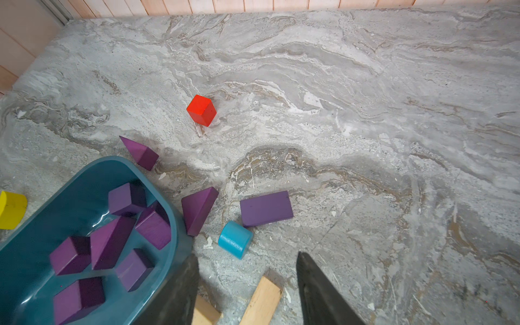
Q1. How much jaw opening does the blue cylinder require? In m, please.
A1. about 0.033 m

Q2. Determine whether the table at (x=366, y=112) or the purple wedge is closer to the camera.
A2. the purple wedge

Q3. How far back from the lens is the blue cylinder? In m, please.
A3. about 0.196 m

